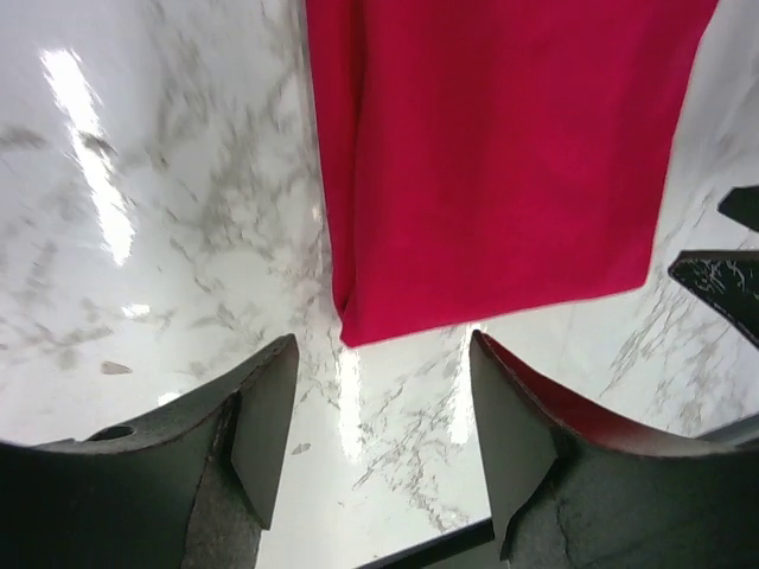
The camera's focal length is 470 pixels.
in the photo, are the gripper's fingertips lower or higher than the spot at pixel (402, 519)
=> higher
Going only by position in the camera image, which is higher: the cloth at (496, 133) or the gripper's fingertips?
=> the cloth at (496, 133)
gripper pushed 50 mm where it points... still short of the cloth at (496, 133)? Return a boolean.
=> true
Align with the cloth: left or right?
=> right
